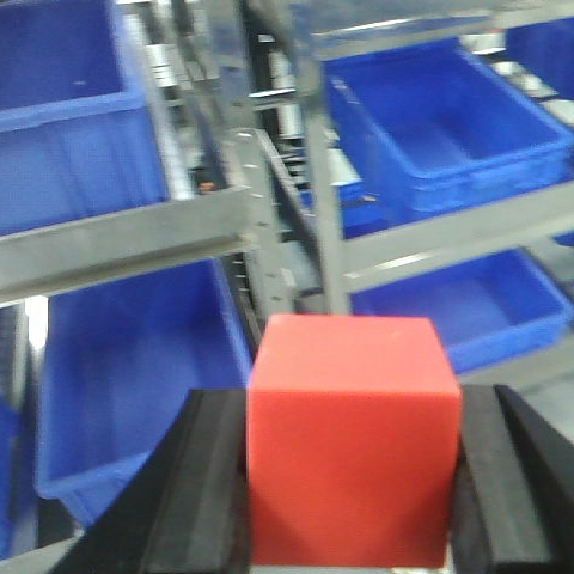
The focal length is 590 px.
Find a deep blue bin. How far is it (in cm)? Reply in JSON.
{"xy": [135, 341], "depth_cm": 135.6}
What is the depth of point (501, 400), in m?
0.108
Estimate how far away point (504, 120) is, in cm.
127.5
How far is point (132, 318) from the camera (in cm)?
133.9
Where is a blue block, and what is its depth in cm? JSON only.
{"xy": [494, 307], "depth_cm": 153.3}
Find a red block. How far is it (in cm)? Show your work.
Pixel: (355, 395)
Endpoints: (248, 439), (457, 444)
Apparent size = √((457 - 248)² + (444 - 439)²) = 209 px
True size ≈ 3.3 cm
Distance from the camera = focal length × true size / apparent size = 590 × 3.3 / 209 = 9.3 cm
